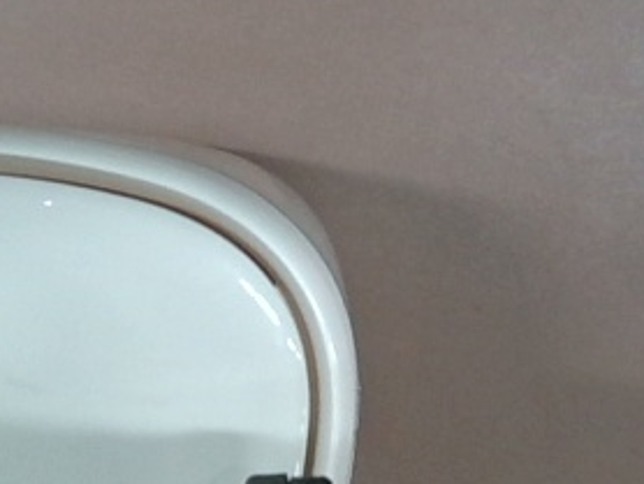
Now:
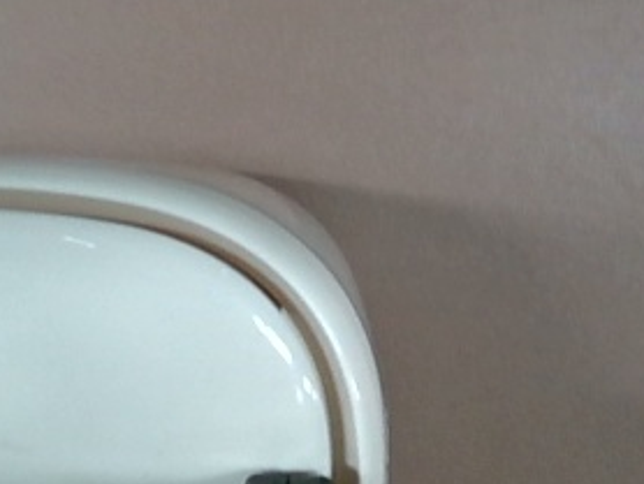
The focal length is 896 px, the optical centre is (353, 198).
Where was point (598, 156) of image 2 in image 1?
[540, 128]
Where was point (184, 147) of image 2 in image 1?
[153, 106]
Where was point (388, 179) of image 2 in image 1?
[343, 143]
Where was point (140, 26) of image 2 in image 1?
out of view
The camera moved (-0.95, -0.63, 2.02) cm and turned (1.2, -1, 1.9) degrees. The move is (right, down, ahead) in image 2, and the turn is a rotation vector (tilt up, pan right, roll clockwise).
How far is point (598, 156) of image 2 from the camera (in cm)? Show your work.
Same point in image 1: (540, 128)
Lens distortion: small
Without the rotation = (540, 128) rotated by (-1.2, 1, -1.9) degrees = (554, 140)
Disparity in x = 554 - 598 = -44 px
Pixels from centre = 554 - 353 = 201 px
Depth = (focal length · move right - pixels from centre · move ahead) / disparity = (896 · (-0.95) - 201 · 2.02) / (-44) = (-851.2 - 406.02) / (-44) = -1257.22 / (-44) = 28.6 cm
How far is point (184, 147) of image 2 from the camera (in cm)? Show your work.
Same point in image 1: (153, 106)
Lens distortion: small
Without the rotation = (153, 106) rotated by (-1.2, 1, -1.9) degrees = (167, 132)
Disparity in x = 167 - 184 = -17 px
Pixels from centre = 167 - 353 = -186 px
Depth = (focal length · move right - pixels from centre · move ahead) / disparity = (896 · (-0.95) - (-186) · 2.02) / (-17) = (-851.2 - (-375.72)) / (-17) = -475.48 / (-17) = 28.0 cm
